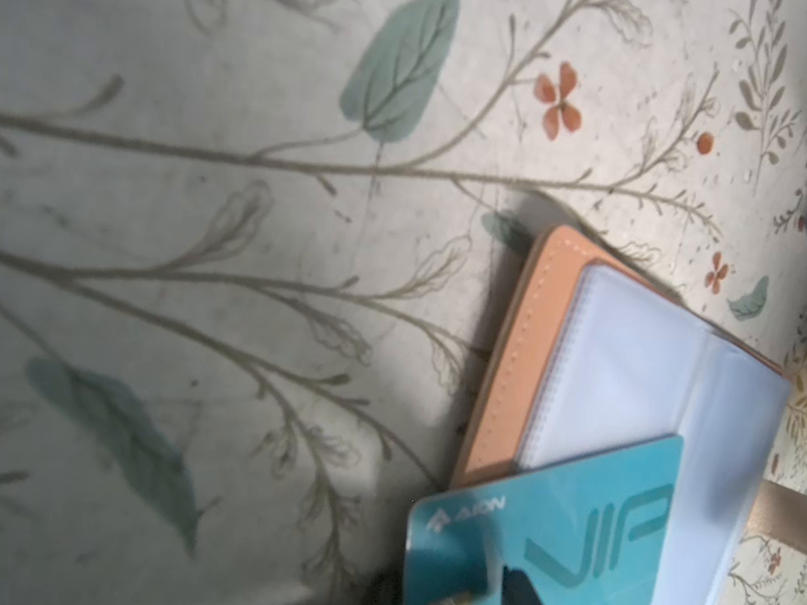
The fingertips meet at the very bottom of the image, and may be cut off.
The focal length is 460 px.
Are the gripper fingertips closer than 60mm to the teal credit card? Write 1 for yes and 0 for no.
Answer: 1
